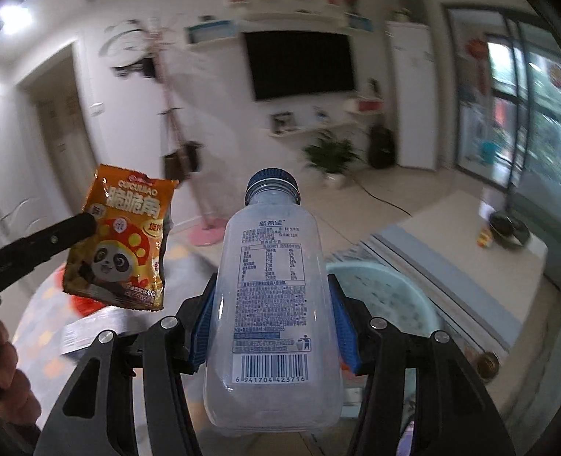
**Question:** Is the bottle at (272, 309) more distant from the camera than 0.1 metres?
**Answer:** no

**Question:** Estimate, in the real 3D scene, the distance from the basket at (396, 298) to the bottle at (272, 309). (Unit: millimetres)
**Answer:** ~359 millimetres

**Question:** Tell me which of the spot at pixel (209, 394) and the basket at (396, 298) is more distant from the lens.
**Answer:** the basket at (396, 298)

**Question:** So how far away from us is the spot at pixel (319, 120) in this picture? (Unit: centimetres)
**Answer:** ~190.6 centimetres

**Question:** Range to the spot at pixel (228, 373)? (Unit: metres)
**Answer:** ~0.068 metres

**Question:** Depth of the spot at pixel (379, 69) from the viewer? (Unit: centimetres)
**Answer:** ~183.5 centimetres

